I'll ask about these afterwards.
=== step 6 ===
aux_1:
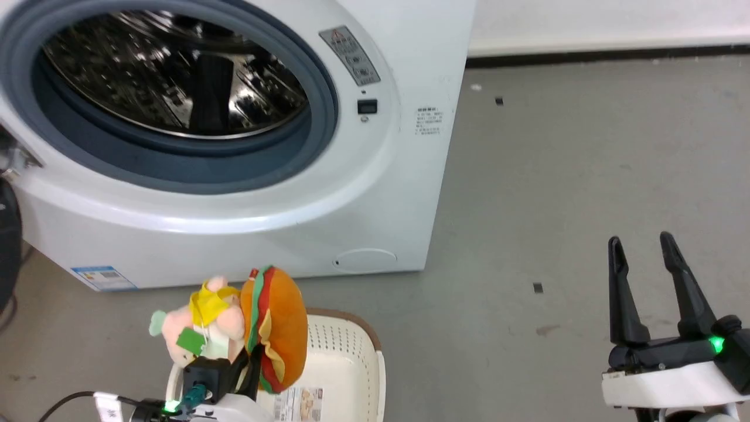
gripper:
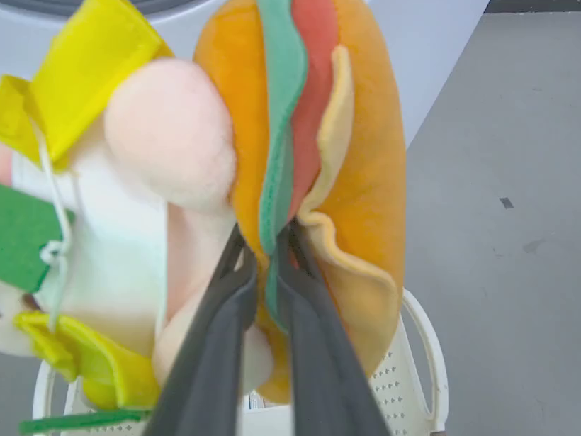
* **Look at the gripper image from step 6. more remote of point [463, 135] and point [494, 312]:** point [463, 135]
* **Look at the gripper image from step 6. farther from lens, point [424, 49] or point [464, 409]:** point [464, 409]
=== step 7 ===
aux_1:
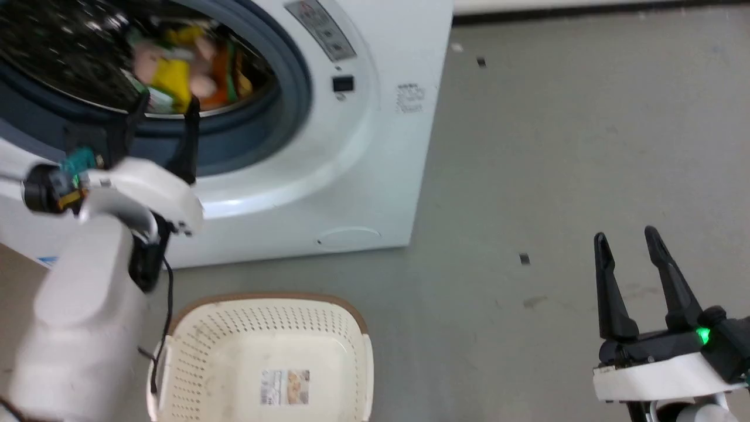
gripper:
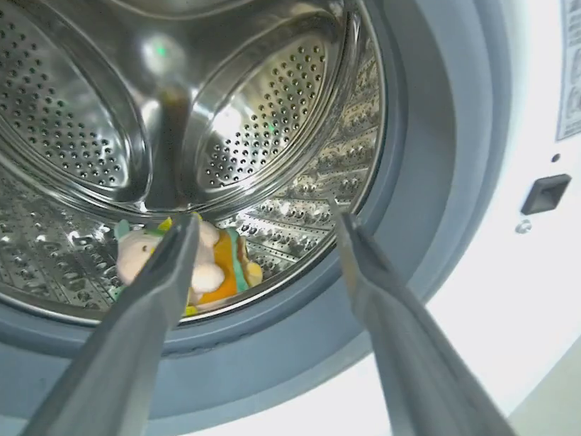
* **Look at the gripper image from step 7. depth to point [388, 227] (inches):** 9
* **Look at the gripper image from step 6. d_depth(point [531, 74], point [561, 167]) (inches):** 5
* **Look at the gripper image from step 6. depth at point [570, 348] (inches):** 18
